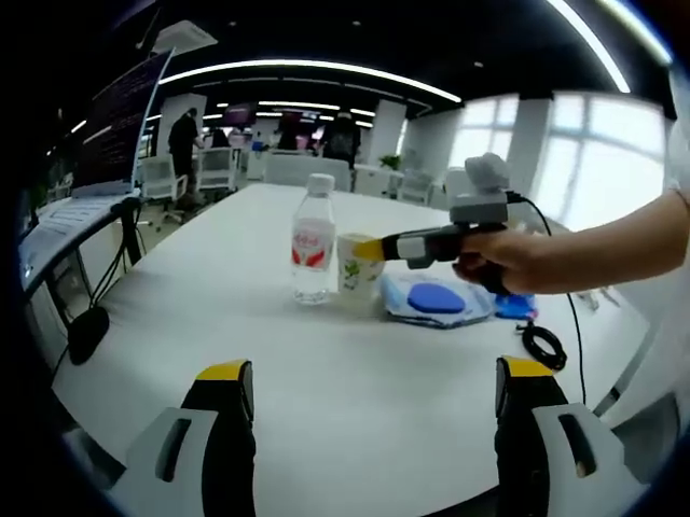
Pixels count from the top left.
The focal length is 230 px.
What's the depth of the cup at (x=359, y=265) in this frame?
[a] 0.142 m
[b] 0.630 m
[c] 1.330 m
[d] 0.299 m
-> [d] 0.299 m
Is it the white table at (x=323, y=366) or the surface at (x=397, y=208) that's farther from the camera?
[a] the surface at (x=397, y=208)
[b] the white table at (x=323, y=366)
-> [a] the surface at (x=397, y=208)
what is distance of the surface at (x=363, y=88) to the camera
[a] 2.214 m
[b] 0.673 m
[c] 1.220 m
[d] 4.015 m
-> [d] 4.015 m
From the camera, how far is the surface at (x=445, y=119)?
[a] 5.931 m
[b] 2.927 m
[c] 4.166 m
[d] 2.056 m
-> [c] 4.166 m
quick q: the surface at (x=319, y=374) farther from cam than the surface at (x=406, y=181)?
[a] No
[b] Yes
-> [a] No
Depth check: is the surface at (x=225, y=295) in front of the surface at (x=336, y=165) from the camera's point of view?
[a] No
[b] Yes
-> [b] Yes
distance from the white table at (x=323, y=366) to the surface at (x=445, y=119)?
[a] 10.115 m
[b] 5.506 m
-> [b] 5.506 m
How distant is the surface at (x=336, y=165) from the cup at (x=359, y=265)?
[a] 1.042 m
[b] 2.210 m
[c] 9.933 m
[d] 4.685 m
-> [a] 1.042 m
